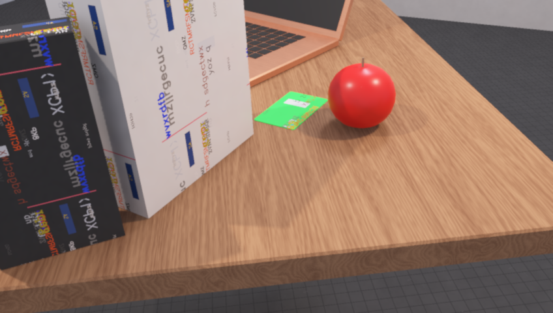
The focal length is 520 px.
Range to the box @ (49,149)?

14.7 inches

Is the card @ (291,110) in excess of 41 inches from the lens? (Y/N)

N

For this image, determine the depth of the surface at (340,102).

21.3 inches

I'd like the distance from the camera to the surface at (240,269).

15.9 inches

Does the surface at (243,106) sit beyond the 50 inches mark from the camera? (Y/N)

N

